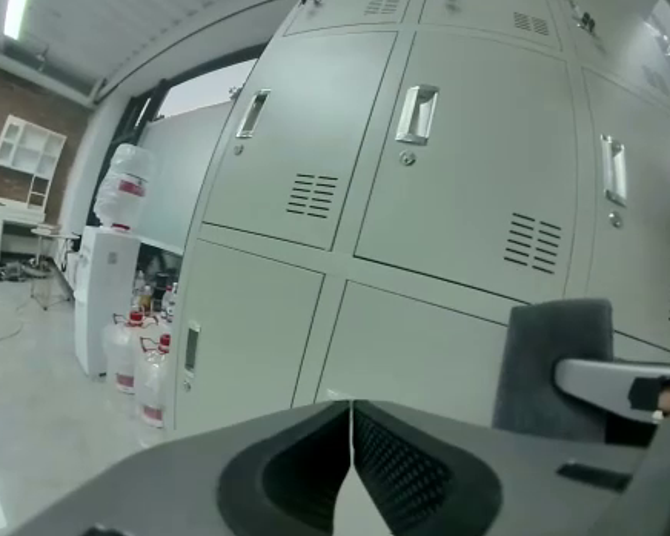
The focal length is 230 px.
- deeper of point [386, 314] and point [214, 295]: Point [214, 295]
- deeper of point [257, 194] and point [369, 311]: Point [257, 194]
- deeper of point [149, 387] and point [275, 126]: Point [149, 387]
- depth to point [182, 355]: 37.6 cm
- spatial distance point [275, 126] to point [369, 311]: 33.3 cm
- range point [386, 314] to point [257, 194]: 26.3 cm
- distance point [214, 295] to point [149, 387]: 75.3 cm
